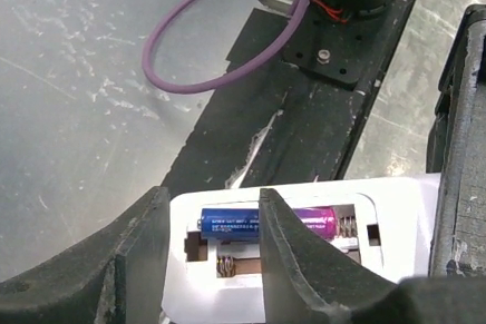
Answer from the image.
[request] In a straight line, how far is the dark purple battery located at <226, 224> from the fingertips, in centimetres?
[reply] 1.0 centimetres
